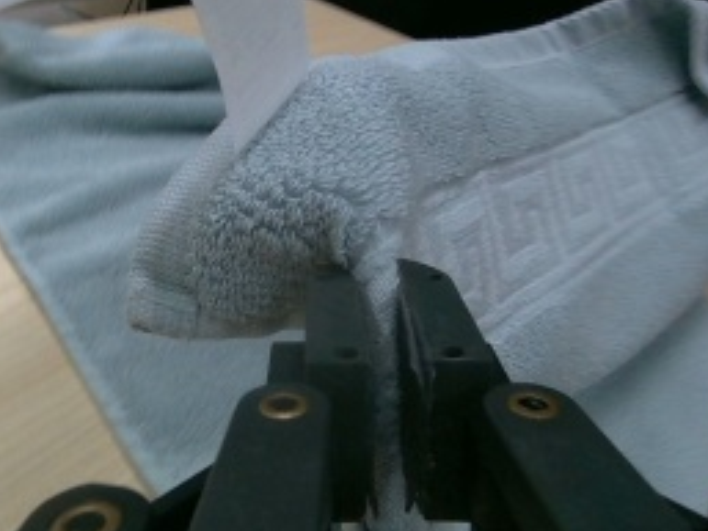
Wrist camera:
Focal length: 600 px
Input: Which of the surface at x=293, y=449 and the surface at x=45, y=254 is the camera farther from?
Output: The surface at x=45, y=254.
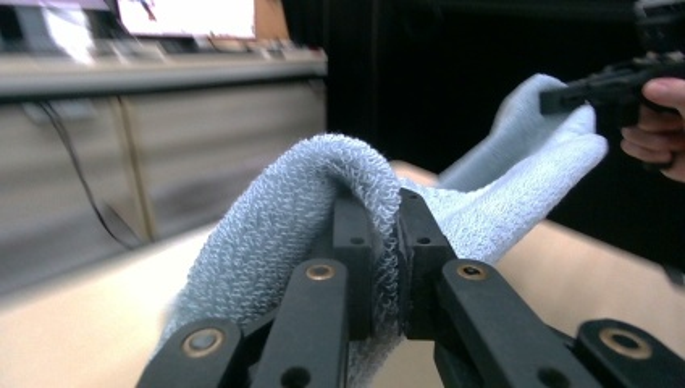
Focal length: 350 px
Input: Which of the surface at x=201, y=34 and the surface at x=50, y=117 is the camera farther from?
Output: The surface at x=201, y=34.
